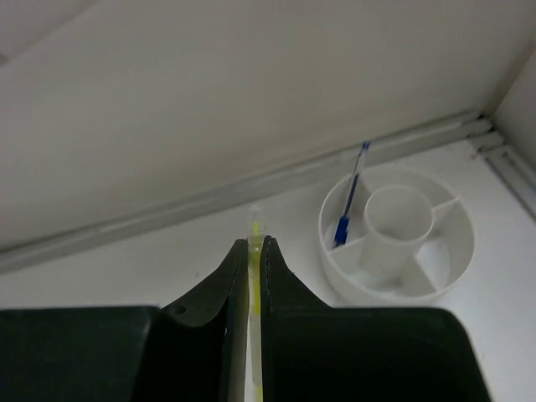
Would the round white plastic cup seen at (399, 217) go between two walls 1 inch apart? No
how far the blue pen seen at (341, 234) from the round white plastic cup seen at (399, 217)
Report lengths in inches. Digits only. 2.5
